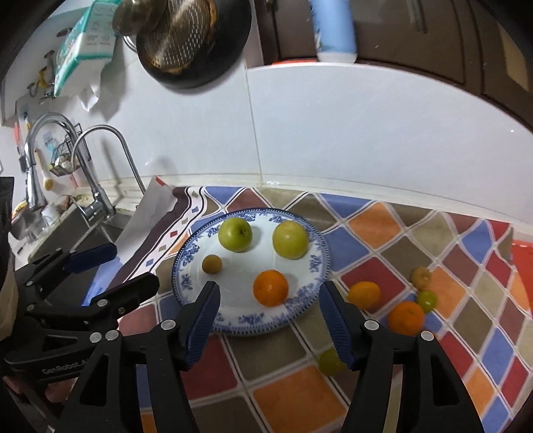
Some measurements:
Q1. which way does the faucet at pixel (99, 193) move in the image to get to the small orange citrus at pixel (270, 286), up or down? Answer in JSON.
A1. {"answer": "down"}

Q2. Which direction, right or left, would a robot push the faucet to get it to the small orange citrus? Answer in JSON.
A2. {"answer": "right"}

Q3. In image coordinates, must the plate at pixel (241, 316) move up or down to reach the faucet? Answer in JSON.
A3. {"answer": "up"}

Q4. Compared to the plate at pixel (241, 316), does the faucet lie to the left or the right in this wrist-camera image? Answer in JSON.
A4. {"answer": "left"}

Q5. For grasp planning: is the width of the small orange citrus less than 0.08 m? Answer in JSON.
A5. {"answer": true}

